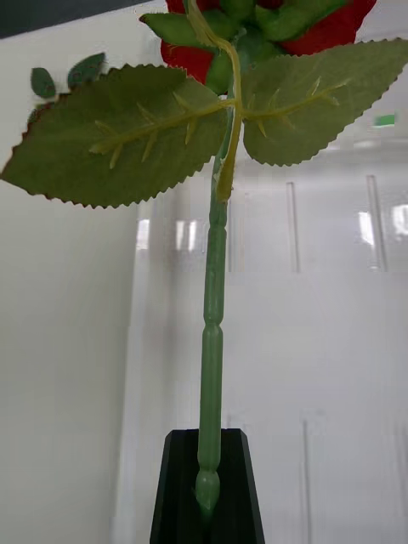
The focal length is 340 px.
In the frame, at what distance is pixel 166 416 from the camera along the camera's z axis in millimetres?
244

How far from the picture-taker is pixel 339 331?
0.762ft

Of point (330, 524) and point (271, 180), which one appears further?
point (271, 180)

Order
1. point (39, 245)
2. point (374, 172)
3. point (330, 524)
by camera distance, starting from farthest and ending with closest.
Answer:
point (39, 245)
point (374, 172)
point (330, 524)

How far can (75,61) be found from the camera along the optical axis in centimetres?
37.6

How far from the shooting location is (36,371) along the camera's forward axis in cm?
28.8

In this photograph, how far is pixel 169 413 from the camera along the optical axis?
0.800 ft

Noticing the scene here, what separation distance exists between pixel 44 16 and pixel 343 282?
474mm

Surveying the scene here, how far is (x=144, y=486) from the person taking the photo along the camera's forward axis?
22.7 cm

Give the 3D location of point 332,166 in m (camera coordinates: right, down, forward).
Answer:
(0.106, -0.086, 0.266)

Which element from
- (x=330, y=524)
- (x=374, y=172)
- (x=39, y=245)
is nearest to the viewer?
(x=330, y=524)

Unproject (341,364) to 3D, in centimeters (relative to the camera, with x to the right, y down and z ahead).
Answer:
(9.6, 6.2, 22.6)

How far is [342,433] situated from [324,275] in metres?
0.106

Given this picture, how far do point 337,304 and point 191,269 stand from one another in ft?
0.373

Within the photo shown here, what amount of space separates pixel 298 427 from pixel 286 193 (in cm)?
17.5

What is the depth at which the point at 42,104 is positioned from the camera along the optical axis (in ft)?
1.190

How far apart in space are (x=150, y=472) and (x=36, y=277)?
0.197 metres

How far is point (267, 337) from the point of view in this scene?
243mm

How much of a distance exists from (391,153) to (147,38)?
28.1 centimetres

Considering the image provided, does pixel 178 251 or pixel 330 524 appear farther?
pixel 178 251

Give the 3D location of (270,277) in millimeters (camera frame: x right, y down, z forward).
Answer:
(54, 3, 254)

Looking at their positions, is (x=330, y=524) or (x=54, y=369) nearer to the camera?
(x=330, y=524)

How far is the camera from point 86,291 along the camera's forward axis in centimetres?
29.6
